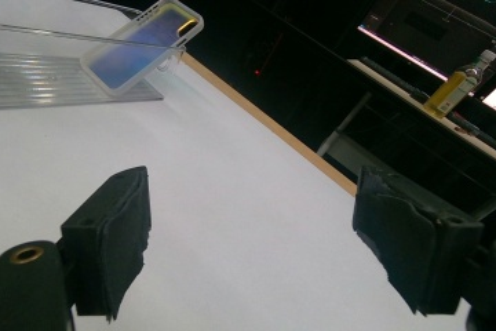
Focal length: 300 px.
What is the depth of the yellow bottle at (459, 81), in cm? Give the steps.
Physical size ≈ 8.0 cm
Opposite edges: (453, 75), (469, 91)
Size in pixels = sqrt((469 - 453)^2 + (91 - 75)^2) = 23 px
Distance = focal length * physical size / size in pixels = 300 * 8.0 / 23 = 104.3 cm
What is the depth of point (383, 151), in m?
1.678
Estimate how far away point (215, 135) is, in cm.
38.8
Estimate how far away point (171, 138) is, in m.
0.339
